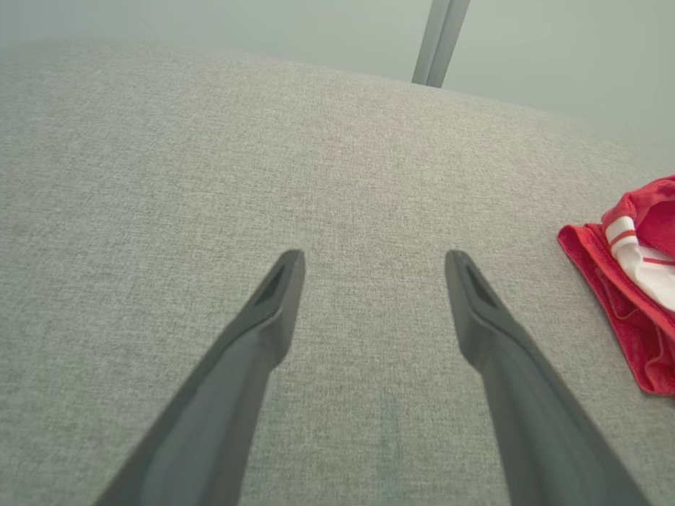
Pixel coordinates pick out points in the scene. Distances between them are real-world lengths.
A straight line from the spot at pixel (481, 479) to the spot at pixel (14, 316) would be 21.0 centimetres long.
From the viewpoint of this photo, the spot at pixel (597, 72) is 68.6 centimetres away.
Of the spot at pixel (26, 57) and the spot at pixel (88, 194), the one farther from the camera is the spot at pixel (26, 57).
